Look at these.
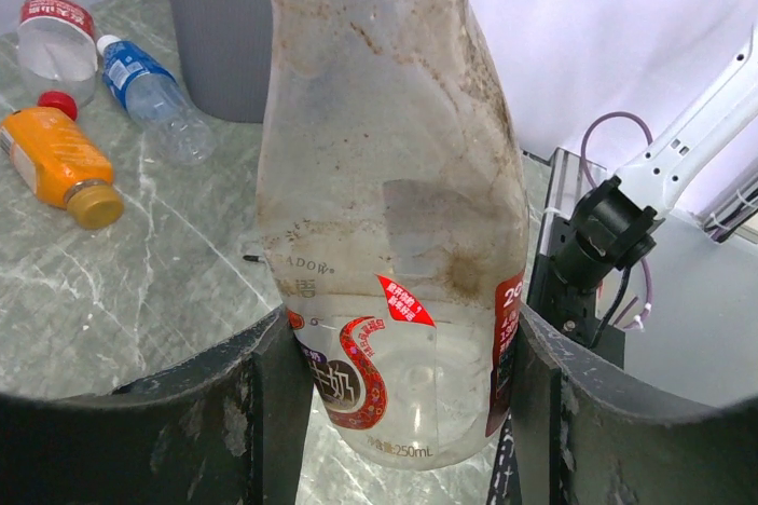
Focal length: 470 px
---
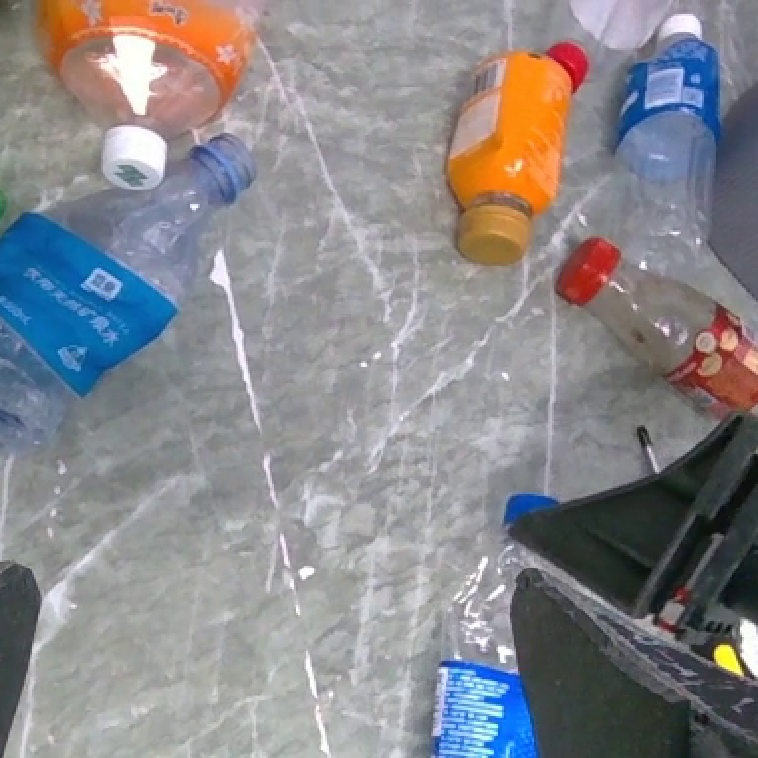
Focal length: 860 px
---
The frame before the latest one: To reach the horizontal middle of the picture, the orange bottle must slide right.
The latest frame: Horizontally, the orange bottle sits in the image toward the right.
